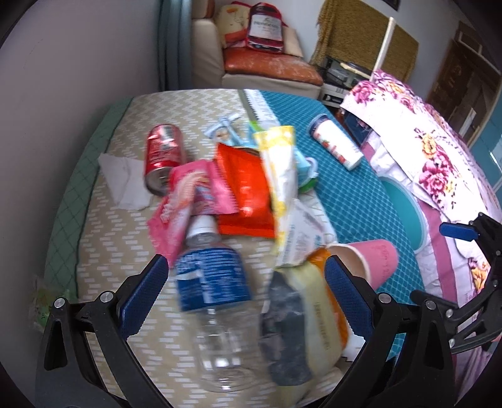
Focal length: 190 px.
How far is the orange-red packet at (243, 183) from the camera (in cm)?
21.4
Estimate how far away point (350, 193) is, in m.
0.291
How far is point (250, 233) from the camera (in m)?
0.195
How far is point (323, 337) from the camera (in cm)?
11.8
